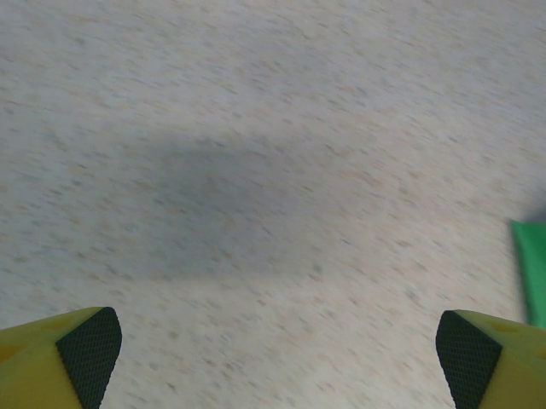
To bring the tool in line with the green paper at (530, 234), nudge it right.
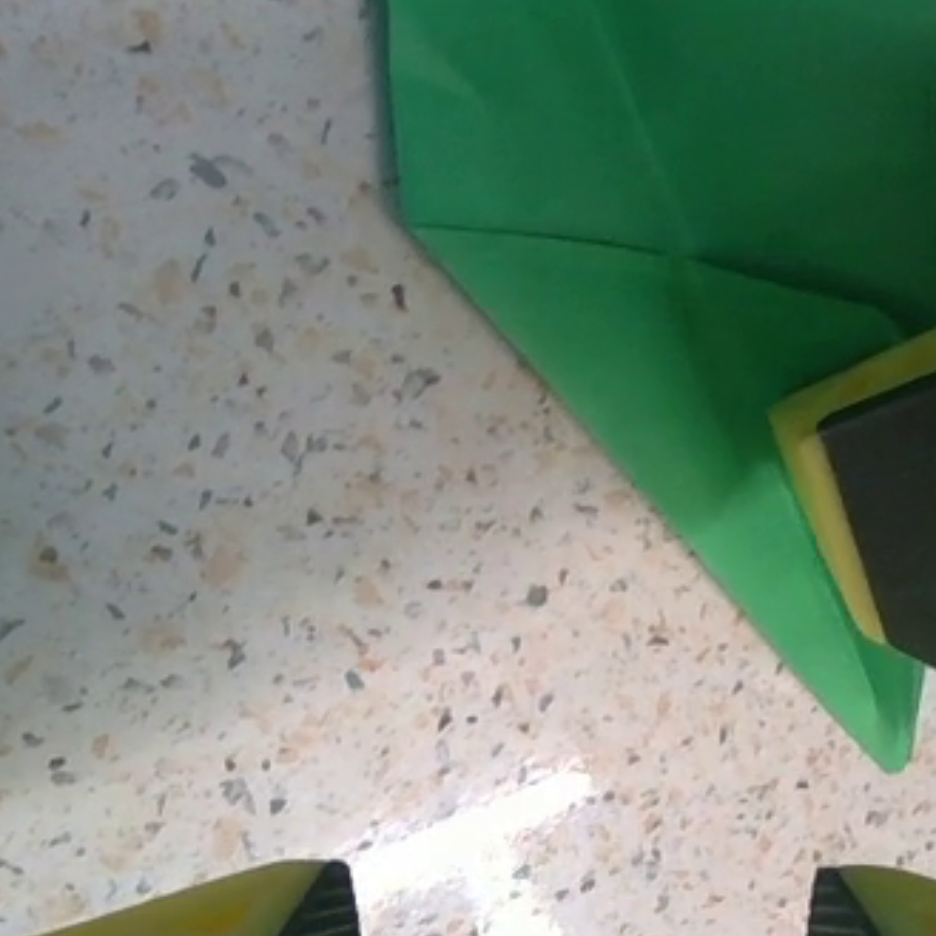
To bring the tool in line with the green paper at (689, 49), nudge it right.
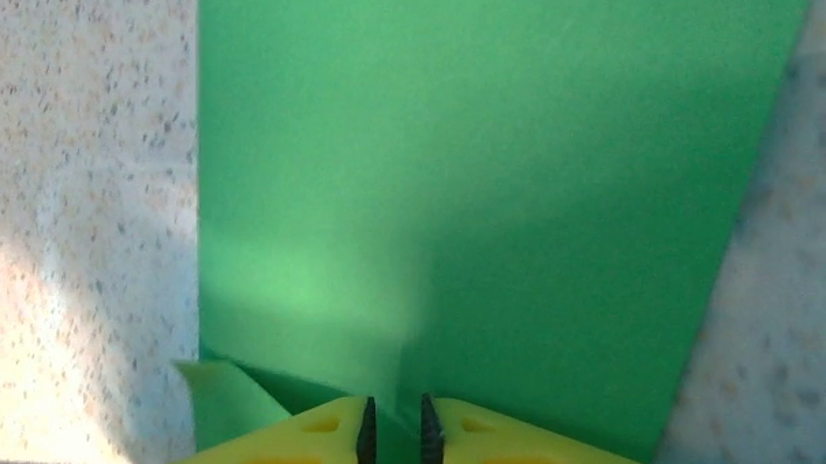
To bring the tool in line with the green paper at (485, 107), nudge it right.
